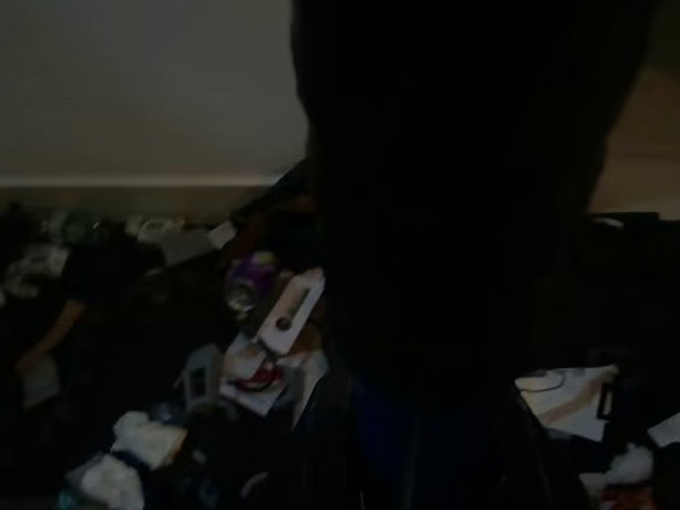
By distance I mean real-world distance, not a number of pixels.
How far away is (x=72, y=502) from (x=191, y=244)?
0.406 meters

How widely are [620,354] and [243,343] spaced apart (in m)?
0.513

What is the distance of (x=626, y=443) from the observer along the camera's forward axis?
71.5 cm

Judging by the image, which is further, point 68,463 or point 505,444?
point 68,463

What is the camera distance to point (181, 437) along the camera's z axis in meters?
0.745

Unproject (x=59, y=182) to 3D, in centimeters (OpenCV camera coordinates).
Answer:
(-45.4, -11.7, 95.3)

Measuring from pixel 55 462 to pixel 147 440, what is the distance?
11.8 cm

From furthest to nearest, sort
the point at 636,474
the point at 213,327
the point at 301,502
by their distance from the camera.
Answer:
the point at 213,327
the point at 636,474
the point at 301,502

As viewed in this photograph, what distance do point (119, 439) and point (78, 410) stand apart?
0.082 metres

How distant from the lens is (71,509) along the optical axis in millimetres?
687

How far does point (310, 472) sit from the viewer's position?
0.222 feet

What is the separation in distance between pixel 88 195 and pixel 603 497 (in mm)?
865

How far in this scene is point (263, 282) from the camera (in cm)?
84.4

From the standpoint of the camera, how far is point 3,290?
0.920m

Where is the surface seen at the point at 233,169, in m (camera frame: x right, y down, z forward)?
(-0.167, -0.134, 0.923)

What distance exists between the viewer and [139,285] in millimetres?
912

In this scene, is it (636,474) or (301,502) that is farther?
(636,474)

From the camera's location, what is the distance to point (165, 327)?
2.843ft

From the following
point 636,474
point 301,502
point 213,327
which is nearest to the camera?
point 301,502

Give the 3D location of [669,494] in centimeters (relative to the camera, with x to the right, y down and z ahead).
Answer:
(39.3, 28.7, 68.4)

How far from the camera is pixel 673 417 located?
2.429 feet

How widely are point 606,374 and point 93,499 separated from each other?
648 mm

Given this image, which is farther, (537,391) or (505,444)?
(537,391)
